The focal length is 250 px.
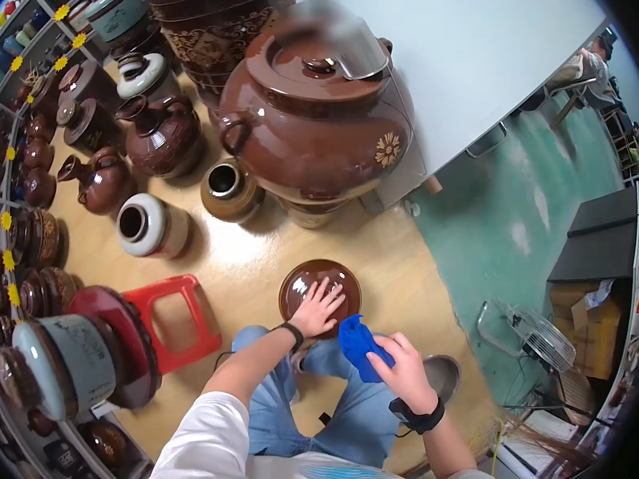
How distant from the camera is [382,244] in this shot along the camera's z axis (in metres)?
1.00

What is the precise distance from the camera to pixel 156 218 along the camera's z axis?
674mm

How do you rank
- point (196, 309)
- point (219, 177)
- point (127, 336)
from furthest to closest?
1. point (196, 309)
2. point (219, 177)
3. point (127, 336)

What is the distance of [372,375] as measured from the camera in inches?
13.19

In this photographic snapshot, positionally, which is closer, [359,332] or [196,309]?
[359,332]

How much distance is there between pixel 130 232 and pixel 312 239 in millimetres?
673

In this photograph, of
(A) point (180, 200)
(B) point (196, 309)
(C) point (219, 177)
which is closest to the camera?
(C) point (219, 177)

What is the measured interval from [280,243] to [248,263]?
0.15 meters

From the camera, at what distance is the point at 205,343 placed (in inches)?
31.96

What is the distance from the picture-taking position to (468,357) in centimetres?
92.4

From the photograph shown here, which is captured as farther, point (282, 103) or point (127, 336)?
point (127, 336)

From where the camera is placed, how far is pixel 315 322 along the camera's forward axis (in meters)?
0.53

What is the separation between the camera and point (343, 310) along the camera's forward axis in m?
0.58

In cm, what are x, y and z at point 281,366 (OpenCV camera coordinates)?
(-9.6, 34.1, 58.7)

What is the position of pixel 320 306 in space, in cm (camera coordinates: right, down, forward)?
(0.3, 15.6, 55.7)

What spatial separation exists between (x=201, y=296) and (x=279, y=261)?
35.8 cm

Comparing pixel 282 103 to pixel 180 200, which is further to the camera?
pixel 180 200

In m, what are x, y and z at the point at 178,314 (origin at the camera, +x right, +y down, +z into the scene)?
(-0.571, 0.314, 0.858)

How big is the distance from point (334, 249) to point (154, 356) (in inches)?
29.33

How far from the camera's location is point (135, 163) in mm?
708

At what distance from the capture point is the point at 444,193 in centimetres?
93.6

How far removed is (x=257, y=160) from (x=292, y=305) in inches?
17.16

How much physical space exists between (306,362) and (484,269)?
34.37 inches
